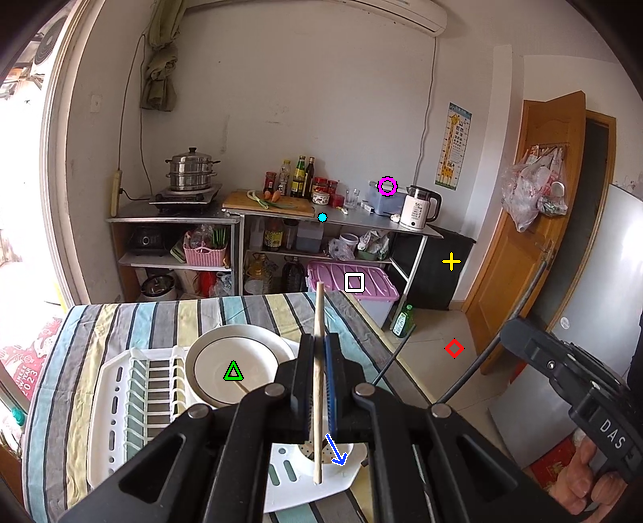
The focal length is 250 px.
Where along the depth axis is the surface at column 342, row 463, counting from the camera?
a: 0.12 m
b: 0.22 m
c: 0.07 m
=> b: 0.22 m
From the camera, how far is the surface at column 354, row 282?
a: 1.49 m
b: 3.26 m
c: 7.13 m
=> a: 1.49 m
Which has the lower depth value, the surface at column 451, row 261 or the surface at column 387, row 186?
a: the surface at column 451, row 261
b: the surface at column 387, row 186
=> b: the surface at column 387, row 186
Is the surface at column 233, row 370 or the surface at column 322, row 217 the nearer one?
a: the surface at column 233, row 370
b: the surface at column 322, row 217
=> a: the surface at column 233, row 370
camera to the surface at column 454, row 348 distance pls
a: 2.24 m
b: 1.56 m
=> b: 1.56 m
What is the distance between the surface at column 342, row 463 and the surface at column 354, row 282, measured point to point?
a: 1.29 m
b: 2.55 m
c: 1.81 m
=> a: 1.29 m
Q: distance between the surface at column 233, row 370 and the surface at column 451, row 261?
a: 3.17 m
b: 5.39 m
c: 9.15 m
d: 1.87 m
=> d: 1.87 m
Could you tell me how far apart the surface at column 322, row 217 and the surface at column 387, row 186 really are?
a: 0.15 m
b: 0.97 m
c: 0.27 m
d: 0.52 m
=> d: 0.52 m
